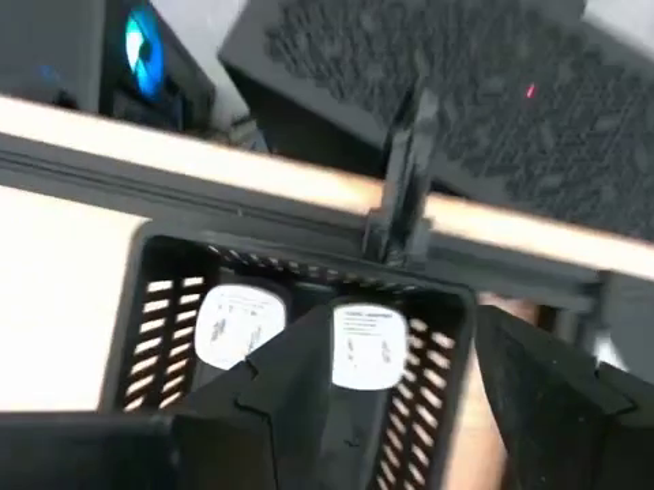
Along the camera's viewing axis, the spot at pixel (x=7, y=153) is 181 millimetres out.
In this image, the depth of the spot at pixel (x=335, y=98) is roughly 486 millimetres.
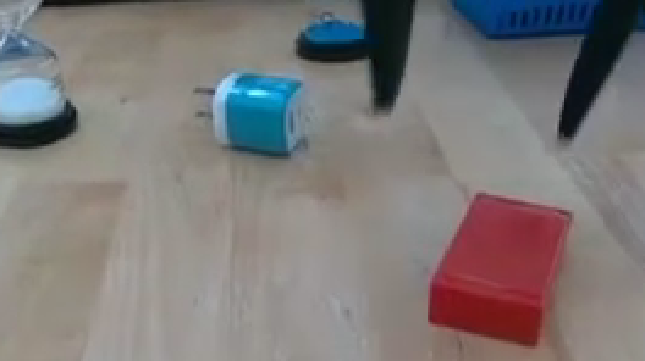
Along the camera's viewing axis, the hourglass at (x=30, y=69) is 372 millimetres out.
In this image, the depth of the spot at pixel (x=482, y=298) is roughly 242 millimetres.
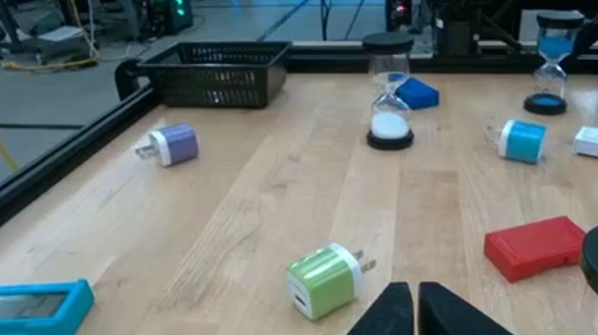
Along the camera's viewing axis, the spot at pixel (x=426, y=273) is 299 millimetres out.
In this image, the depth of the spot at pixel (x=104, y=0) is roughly 4405 millimetres.
